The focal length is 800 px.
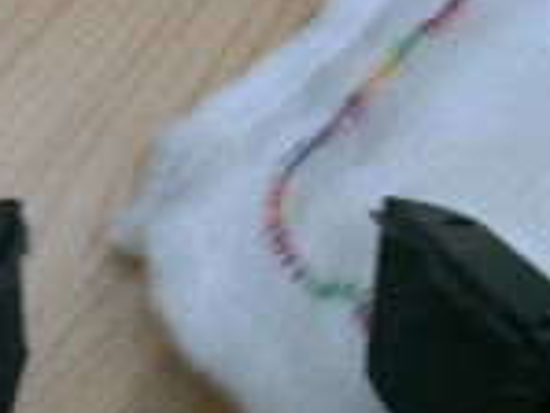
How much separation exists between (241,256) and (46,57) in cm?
7.0

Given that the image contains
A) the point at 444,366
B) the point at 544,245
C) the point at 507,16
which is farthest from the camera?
the point at 507,16

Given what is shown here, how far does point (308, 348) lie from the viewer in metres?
0.116

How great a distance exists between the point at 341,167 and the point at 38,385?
62 millimetres

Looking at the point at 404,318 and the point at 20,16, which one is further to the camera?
the point at 20,16

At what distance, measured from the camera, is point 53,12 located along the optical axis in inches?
6.84

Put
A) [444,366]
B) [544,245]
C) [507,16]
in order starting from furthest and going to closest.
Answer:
[507,16]
[544,245]
[444,366]

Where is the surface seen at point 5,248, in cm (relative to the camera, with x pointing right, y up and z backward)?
(-3.2, -0.5, -9.2)

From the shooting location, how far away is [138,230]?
143mm

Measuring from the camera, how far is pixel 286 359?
0.379 feet

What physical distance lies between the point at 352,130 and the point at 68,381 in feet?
0.214

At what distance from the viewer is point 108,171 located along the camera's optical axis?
15.4 centimetres

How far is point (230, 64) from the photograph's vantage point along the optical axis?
0.177 meters

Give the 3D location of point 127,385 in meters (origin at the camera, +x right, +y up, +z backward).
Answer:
(-0.025, -0.030, -0.131)

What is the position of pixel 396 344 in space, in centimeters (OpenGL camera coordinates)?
(1.4, -1.7, -9.7)

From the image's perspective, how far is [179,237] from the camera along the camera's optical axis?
0.435 feet

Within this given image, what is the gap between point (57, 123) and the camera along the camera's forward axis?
158 mm

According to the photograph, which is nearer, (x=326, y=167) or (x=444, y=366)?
(x=444, y=366)

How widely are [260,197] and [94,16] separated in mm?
68

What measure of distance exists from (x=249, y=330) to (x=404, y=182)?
0.035 metres

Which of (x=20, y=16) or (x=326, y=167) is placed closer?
(x=326, y=167)

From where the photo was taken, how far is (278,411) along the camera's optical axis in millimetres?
113

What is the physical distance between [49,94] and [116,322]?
0.053 meters
